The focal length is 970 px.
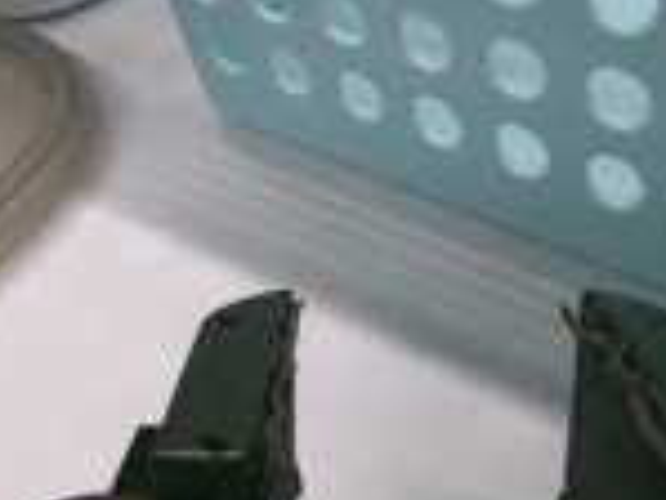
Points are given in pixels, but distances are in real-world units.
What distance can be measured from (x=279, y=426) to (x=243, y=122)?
0.118 m

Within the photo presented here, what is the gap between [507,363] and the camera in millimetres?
148

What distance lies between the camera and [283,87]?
6.83 inches

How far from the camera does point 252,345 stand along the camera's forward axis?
0.090 meters

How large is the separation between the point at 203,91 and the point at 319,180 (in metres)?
0.041

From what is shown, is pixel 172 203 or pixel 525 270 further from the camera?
pixel 172 203

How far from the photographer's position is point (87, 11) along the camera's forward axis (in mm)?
235

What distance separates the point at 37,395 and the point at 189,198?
4.7 centimetres

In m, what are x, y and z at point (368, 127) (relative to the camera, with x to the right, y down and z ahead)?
(0.006, -0.021, 0.166)

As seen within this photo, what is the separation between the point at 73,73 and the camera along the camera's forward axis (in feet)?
0.690

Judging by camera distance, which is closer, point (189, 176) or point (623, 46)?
point (623, 46)

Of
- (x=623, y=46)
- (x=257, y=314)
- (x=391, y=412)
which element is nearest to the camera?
(x=257, y=314)

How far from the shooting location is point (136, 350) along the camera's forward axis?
162mm

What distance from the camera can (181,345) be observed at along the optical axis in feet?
0.529

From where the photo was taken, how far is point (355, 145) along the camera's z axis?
0.566 feet

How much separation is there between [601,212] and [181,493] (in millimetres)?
91

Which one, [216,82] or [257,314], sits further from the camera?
[216,82]

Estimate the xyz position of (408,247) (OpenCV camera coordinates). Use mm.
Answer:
(13, 0, 168)

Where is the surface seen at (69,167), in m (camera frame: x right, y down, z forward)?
(-0.052, -0.016, 0.193)

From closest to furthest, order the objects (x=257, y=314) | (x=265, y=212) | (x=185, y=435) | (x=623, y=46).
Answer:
(x=185, y=435) → (x=257, y=314) → (x=623, y=46) → (x=265, y=212)

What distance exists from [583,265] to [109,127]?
0.102 metres

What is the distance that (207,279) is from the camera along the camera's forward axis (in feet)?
0.561

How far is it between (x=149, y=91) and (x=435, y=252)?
0.079 metres
